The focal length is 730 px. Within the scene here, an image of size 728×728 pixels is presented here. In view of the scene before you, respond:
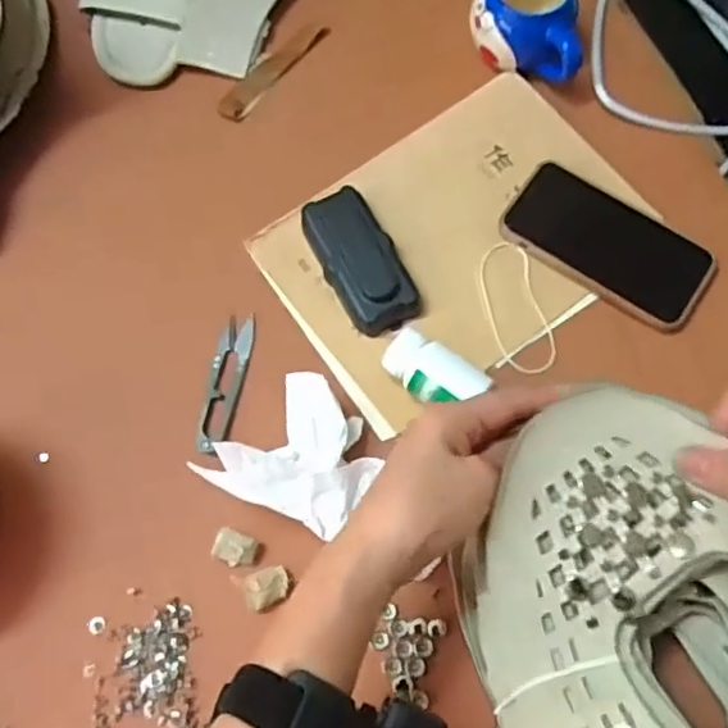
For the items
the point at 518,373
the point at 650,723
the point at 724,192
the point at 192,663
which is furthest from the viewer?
the point at 724,192

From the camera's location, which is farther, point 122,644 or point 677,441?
point 122,644

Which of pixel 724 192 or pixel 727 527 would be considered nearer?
pixel 727 527

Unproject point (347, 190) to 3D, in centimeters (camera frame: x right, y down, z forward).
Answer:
(-1.2, -12.5, 52.5)

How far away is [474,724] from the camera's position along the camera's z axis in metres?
0.42

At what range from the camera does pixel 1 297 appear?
0.53 metres

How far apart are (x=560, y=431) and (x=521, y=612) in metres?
0.09

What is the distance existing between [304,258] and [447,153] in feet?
0.43

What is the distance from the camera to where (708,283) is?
52.2cm

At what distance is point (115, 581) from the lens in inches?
17.92

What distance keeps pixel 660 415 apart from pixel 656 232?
0.21 metres

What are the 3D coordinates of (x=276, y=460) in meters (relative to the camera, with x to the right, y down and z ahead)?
(-0.054, 0.059, 0.444)

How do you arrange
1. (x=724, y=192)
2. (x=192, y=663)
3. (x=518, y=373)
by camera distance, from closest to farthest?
(x=192, y=663), (x=518, y=373), (x=724, y=192)

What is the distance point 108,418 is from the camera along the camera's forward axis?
1.633ft

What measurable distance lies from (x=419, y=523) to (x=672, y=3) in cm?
57.5

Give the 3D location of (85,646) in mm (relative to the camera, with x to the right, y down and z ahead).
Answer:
(-169, 171, 440)

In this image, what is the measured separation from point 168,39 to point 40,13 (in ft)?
0.35

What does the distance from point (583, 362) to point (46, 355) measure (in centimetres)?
37.8

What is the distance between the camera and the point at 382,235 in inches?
20.33

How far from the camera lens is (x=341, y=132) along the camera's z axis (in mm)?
584

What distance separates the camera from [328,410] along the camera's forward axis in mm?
452

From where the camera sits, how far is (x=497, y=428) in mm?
376
